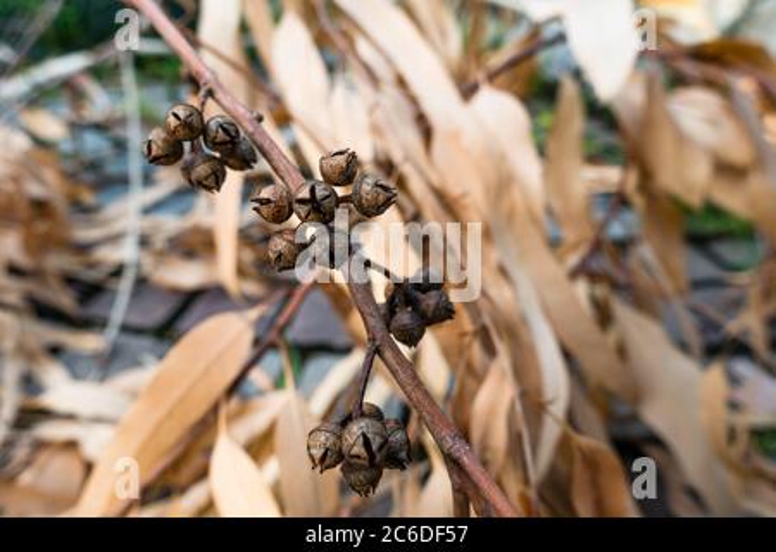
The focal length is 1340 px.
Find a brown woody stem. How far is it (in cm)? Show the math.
Position in the image: (364, 376)
Opposite edges: (356, 416), (373, 340)
Size in pixels = sqrt((373 - 356)**2 + (416 - 340)**2) = 78 px
Real size ~ 1.1 cm
Distance from the camera = focal length * real size / size in pixels = 1340 * 1.1 / 78 = 18.9 cm
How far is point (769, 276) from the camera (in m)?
0.441
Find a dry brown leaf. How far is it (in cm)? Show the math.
Position in the image: (673, 404)
Opposite edges: (619, 301), (726, 513)
Size in pixels = sqrt((726 - 619)**2 + (513 - 301)**2) = 237 px
Real size ~ 6.6 cm
Distance from the camera = focal length * real size / size in pixels = 1340 * 6.6 / 237 = 37.3 cm
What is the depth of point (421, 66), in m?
0.352
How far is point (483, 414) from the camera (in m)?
0.287
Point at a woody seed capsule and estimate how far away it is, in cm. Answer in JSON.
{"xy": [364, 442], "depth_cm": 18.2}
